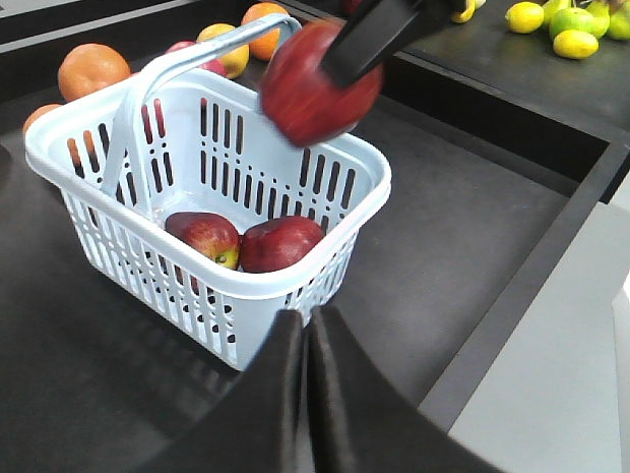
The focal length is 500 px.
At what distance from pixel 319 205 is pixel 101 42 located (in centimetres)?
53.8

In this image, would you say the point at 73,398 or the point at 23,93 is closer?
the point at 73,398

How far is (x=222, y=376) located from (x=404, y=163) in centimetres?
39.1

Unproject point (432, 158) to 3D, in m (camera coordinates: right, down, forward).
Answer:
(0.163, -0.109, 0.702)

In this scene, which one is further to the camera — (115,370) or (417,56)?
(417,56)

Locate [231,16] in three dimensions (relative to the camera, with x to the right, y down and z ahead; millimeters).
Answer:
(-162, -423, 959)

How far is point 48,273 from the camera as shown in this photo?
0.514m

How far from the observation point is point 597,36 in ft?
3.532

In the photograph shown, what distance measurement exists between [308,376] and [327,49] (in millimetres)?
239

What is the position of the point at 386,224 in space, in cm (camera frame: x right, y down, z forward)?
(8.4, -1.4, 59.5)

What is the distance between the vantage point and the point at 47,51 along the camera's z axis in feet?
2.407

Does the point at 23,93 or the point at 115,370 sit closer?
the point at 115,370

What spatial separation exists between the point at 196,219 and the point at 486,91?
1.515 feet

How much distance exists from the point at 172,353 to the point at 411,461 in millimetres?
420

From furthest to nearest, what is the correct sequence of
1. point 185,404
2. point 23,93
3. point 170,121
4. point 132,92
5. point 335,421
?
point 23,93 > point 170,121 > point 185,404 > point 132,92 > point 335,421

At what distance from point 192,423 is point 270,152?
0.842ft

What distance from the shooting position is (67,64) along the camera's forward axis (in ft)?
2.196

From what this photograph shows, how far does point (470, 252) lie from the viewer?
1.879ft

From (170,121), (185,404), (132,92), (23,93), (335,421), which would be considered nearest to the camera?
(335,421)

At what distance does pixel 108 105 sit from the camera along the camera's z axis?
490 millimetres

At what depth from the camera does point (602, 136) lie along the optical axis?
0.649 m

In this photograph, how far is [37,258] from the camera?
0.527 m

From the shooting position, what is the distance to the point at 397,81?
0.784 meters
